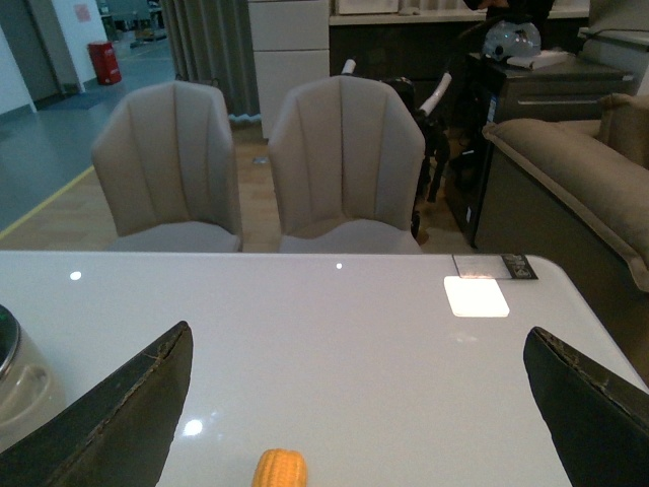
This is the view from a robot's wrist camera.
Is the corn at x=280, y=467 less than 10 centimetres from where the fingers end?
A. No
B. Yes
A. No
